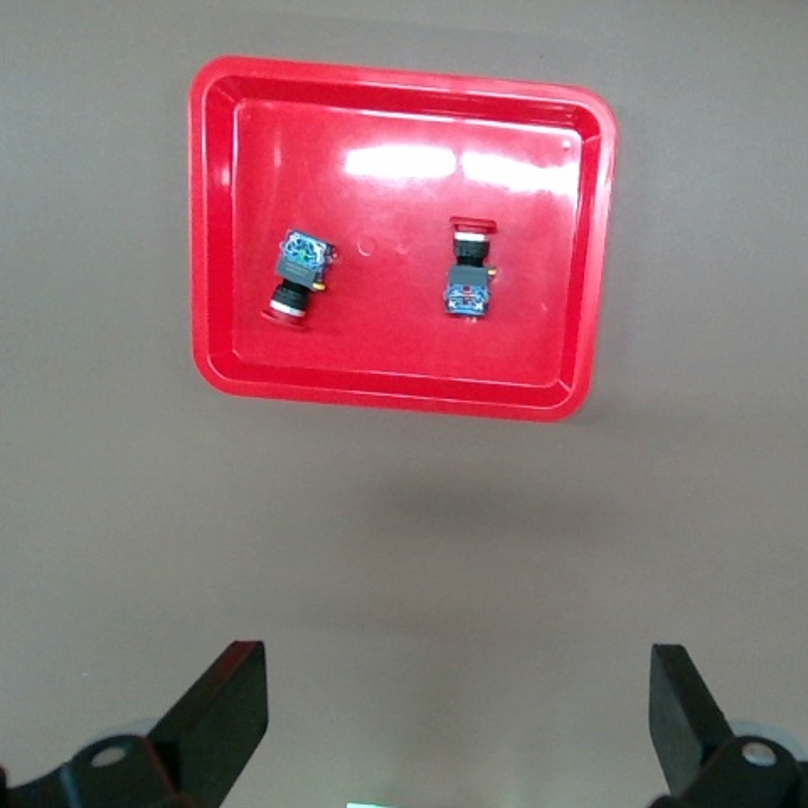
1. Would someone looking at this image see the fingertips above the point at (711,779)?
yes
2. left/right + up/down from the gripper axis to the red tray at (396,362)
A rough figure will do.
left by 3 inches; up by 3 inches
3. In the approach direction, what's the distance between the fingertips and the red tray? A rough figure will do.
approximately 16 inches
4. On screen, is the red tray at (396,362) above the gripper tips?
yes
